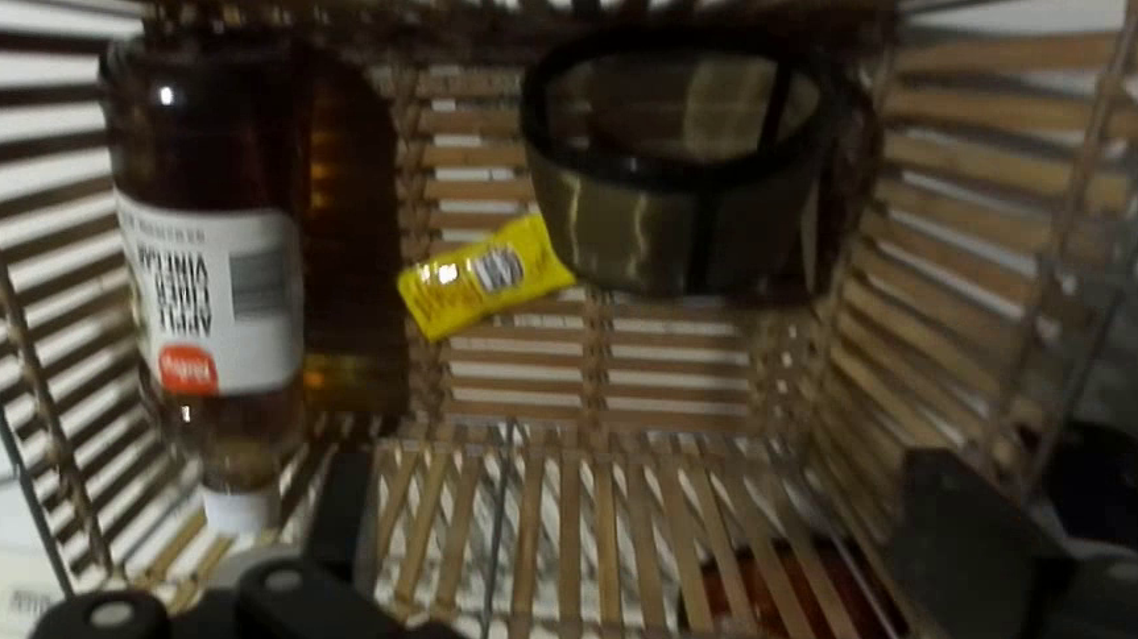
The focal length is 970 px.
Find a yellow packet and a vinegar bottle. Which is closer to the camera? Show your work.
Yellow packet: at (484, 274), depth ≈ 40.3 cm
Vinegar bottle: at (214, 291), depth ≈ 34.2 cm
Comparison: 34.2 < 40.3
Closer to the camera: vinegar bottle
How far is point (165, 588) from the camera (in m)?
0.380
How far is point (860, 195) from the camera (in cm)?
35.1
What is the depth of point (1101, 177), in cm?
25.3
